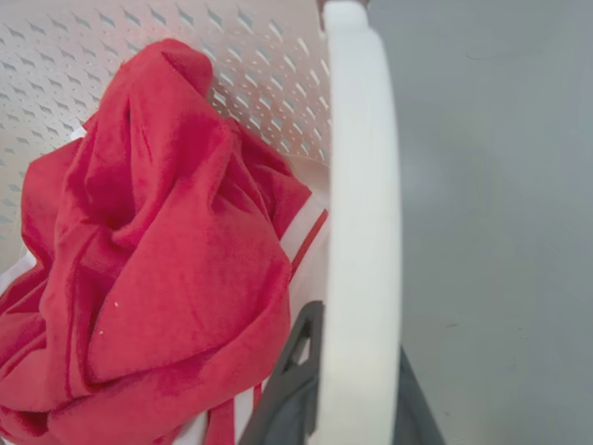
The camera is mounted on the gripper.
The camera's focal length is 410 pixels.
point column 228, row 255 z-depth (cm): 15
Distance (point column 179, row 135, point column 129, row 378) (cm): 9
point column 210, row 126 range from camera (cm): 16
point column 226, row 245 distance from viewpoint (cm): 15
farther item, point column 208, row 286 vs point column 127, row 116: point column 127, row 116
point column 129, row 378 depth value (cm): 16
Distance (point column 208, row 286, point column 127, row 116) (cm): 8
